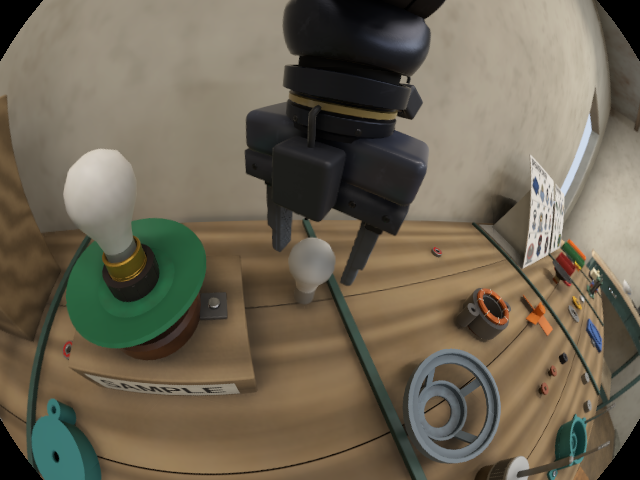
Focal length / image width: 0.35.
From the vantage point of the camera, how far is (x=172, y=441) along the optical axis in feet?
0.303

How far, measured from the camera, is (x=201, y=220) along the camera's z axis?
0.316 metres

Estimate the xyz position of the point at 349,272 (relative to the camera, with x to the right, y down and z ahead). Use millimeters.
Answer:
(25, 27, 182)

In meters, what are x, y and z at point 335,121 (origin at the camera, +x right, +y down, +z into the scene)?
(0.007, -0.053, 0.090)

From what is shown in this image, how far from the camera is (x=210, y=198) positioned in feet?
0.980

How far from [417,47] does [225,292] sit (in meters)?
0.201

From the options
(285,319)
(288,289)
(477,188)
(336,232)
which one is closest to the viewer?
(285,319)

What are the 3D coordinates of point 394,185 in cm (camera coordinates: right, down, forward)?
(3.7, -2.7, 10.3)

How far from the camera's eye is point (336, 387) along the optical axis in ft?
0.550

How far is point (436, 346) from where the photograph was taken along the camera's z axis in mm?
216

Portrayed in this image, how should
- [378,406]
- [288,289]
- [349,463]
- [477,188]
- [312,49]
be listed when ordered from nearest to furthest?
[312,49], [349,463], [378,406], [288,289], [477,188]

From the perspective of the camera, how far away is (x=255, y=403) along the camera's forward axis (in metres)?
0.142

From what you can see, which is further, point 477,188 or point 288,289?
point 477,188

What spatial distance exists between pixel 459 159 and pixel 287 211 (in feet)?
1.366

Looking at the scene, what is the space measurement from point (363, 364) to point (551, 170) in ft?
3.887

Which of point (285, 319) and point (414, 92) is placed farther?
point (285, 319)

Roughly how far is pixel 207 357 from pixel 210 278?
7.3cm

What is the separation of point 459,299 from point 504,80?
1.603 feet

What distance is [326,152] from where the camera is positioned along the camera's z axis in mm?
98

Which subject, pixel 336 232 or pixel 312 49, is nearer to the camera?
pixel 312 49

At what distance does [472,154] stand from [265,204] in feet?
1.496

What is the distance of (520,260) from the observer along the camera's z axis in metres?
0.440

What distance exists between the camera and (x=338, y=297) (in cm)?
24.3
